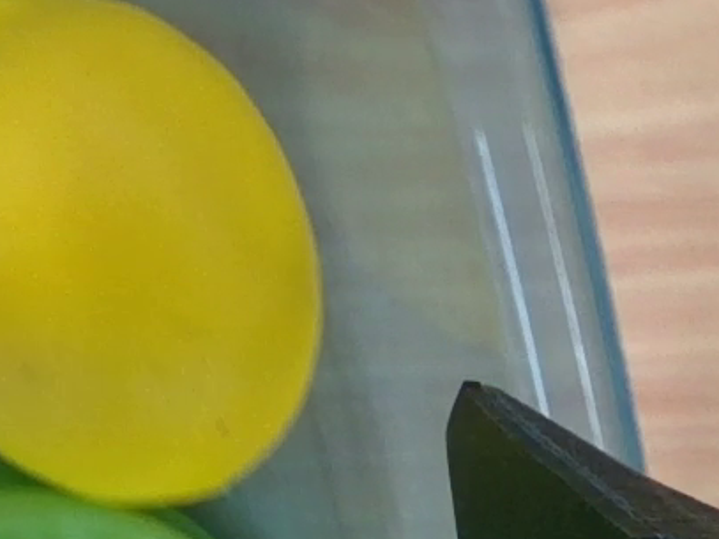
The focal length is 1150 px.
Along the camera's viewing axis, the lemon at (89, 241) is 15.9cm out.
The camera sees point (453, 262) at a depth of 24.1cm.
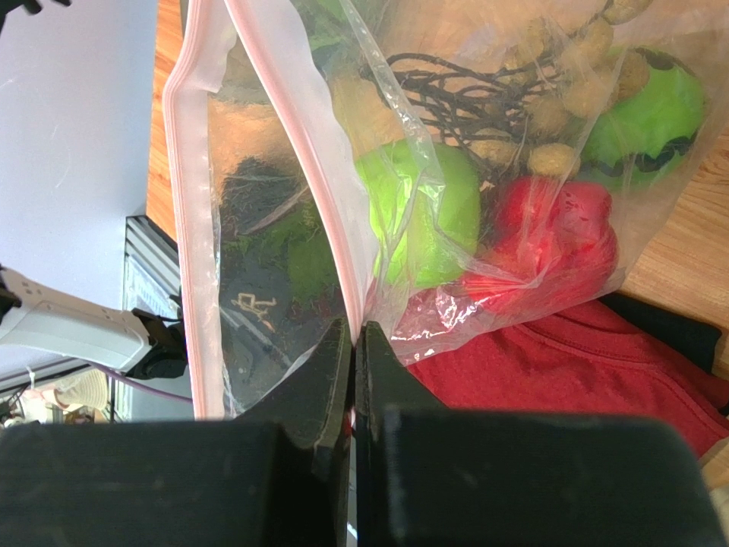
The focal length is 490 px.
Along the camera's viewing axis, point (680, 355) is 31.4cm out.
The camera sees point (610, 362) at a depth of 32.8cm.
